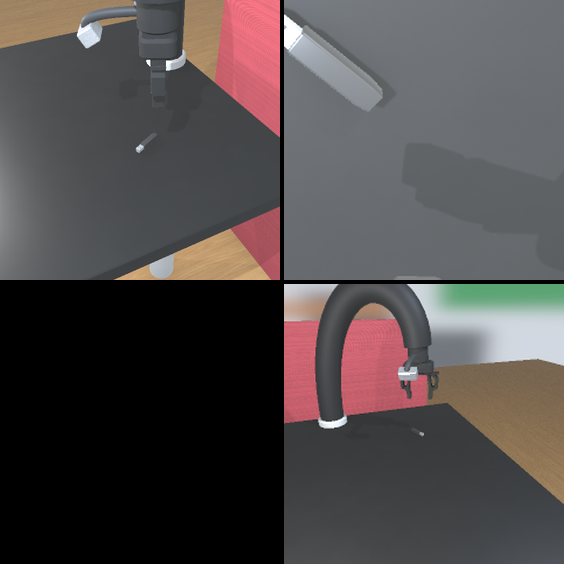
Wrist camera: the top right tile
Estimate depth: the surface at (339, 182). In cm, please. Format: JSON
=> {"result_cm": 22.6}
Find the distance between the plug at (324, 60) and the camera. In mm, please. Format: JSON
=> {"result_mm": 188}
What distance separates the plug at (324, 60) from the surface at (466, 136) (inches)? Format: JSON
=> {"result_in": 2.7}
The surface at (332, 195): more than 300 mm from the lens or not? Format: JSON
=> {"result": false}
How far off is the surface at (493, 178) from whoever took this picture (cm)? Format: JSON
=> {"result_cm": 23.4}
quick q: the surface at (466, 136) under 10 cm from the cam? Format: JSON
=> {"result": false}
